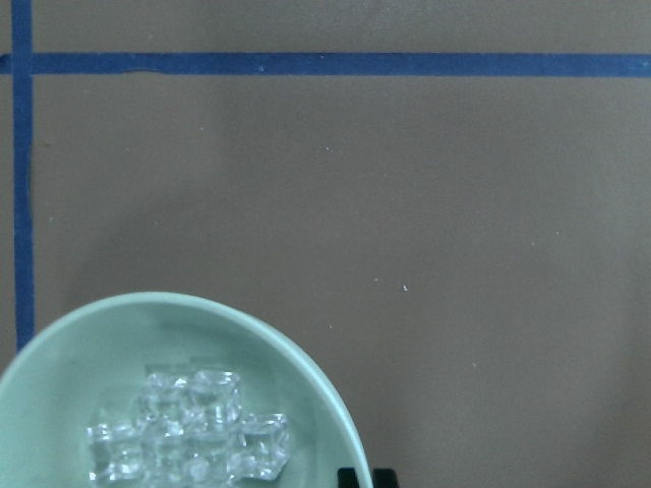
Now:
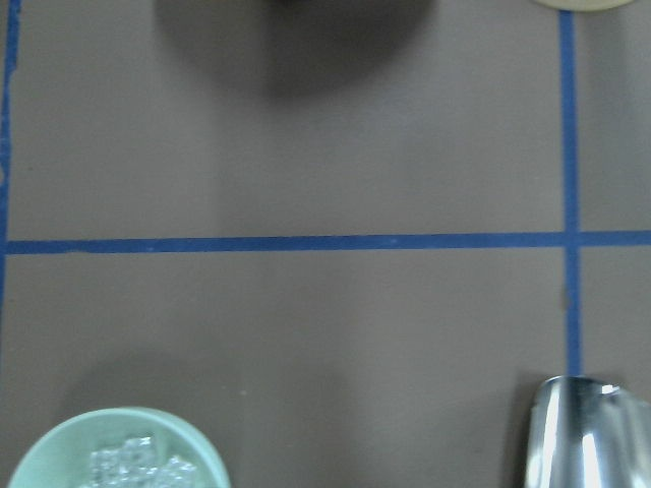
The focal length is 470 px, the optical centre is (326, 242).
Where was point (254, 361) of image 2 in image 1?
[418, 244]
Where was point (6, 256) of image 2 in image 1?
[33, 77]
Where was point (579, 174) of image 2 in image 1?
out of view
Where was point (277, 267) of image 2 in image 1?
[458, 102]
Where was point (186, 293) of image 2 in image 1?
[315, 139]
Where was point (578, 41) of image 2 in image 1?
out of view
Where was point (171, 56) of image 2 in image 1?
out of view
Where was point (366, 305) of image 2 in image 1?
[595, 164]
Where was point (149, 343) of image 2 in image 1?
[257, 213]
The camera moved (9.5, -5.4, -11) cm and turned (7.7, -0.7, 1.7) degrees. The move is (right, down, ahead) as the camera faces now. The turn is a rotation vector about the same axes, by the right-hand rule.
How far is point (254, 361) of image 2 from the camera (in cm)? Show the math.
Same point in image 1: (418, 244)
Lens distortion: small
Without the rotation = (418, 244) rotated by (-7.7, 0.7, -1.7) degrees = (426, 305)
Disparity in x = 426 - 254 = 172 px
Pixels from centre = 426 - 326 = 100 px
Depth = (focal length * move right - pixels from centre * move ahead) / disparity = (470 * 9.5 - 100 * (-11)) / 172 = (4465 - (-1100)) / 172 = 5565 / 172 = 32.4 cm
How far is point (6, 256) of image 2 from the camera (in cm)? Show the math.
Same point in image 1: (33, 77)
Lens distortion: small
Without the rotation = (33, 77) rotated by (-7.7, 0.7, -1.7) degrees = (47, 154)
Disparity in y = 154 - 256 = -102 px
Pixels from centre = 154 - 242 = -88 px
Depth = (focal length * move down - pixels from centre * move ahead) / disparity = (470 * (-5.4) - (-88) * (-11)) / (-102) = (-2538 - 968) / (-102) = -3506 / (-102) = 34.4 cm
